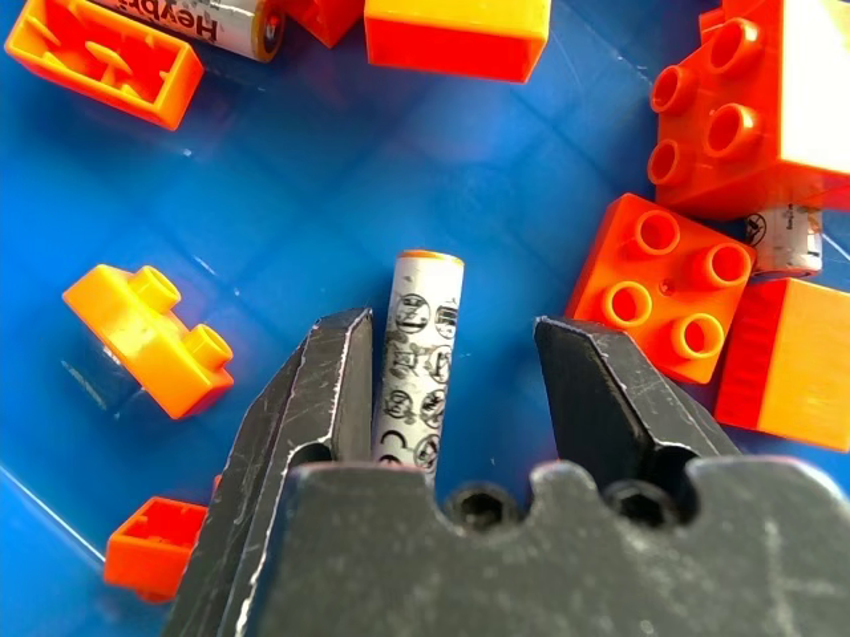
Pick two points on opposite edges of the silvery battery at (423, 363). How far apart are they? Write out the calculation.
Physical size ≈ 1.2 cm
Edge pixels: (384, 357), (449, 367)
Size in pixels = sqrt((449 - 384)^2 + (367 - 357)^2) = 66 px
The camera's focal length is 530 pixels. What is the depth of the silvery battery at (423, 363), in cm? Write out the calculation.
Distance = focal length * physical size / size in pixels = 530 * 1.2 / 66 = 9.6 cm
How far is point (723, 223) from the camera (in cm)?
11.5
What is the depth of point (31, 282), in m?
0.108
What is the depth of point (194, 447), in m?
0.107
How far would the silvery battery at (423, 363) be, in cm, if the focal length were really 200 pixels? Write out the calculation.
Distance = focal length * physical size / size in pixels = 200 * 1.2 / 66 = 3.6 cm
